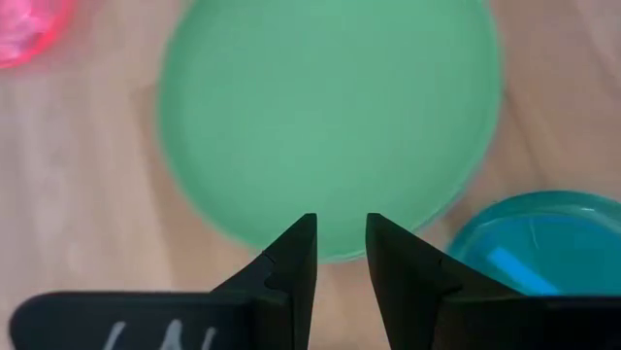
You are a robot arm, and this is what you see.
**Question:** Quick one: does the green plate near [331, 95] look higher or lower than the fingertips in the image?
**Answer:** Higher

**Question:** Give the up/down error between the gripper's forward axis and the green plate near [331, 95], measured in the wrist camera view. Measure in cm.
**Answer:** 3.3 centimetres up

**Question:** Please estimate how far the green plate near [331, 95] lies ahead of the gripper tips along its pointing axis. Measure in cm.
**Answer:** Roughly 14.8 centimetres

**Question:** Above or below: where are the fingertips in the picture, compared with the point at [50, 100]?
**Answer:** Below

